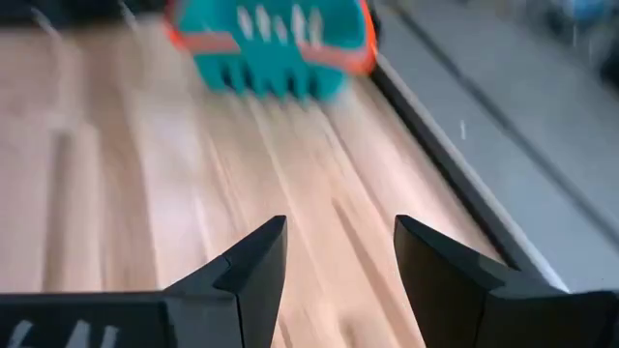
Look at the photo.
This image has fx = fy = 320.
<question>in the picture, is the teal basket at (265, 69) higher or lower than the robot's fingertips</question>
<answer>Higher</answer>
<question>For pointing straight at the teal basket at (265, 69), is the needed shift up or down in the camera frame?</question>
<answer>Up</answer>
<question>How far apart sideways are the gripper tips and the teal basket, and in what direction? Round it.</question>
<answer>0.07 meters left</answer>
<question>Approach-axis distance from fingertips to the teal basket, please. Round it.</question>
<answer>0.29 meters</answer>
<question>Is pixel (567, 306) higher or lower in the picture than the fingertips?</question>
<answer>Lower</answer>
